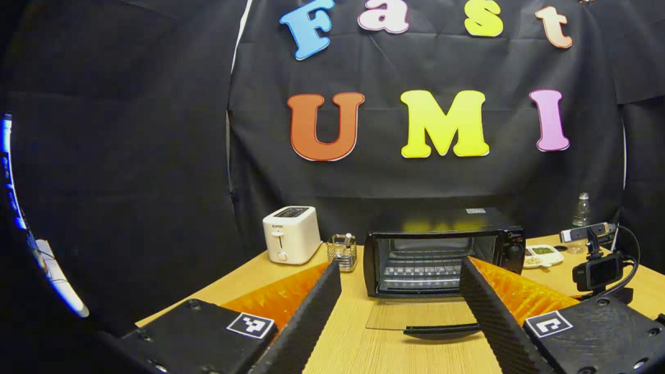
Is the spot at [289, 73] farther from the camera than the spot at [459, 110], or is it the other way around?
spot at [289, 73]
Determine whether the spot at [563, 73] or the spot at [357, 334] is closer to the camera.
spot at [357, 334]
what is distance of the spot at [486, 171] to the camera
Answer in mm.
838
What distance separates the spot at [454, 259] from the camera in mm?
593
So how far is the spot at [508, 225] from the spot at [486, 171] in mm?
468
What's the camera depth reading for the spot at [508, 225] in mm?
448
